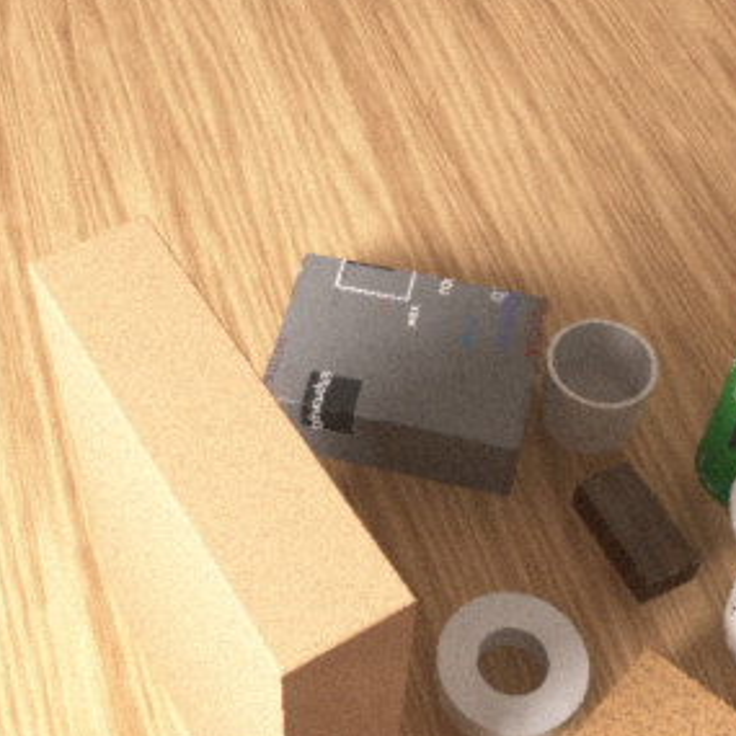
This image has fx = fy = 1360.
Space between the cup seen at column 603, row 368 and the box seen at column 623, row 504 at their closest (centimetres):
1.6 centimetres
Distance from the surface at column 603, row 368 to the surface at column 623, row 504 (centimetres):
8.6 centimetres
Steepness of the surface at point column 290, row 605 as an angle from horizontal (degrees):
0°
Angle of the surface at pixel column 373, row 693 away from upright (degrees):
0°
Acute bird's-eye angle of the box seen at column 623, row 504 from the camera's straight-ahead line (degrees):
30°
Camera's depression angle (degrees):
55°
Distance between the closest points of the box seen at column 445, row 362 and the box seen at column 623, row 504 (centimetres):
2.9 centimetres
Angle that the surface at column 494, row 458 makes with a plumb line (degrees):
1°
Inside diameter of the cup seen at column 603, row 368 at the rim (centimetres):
4.8 centimetres
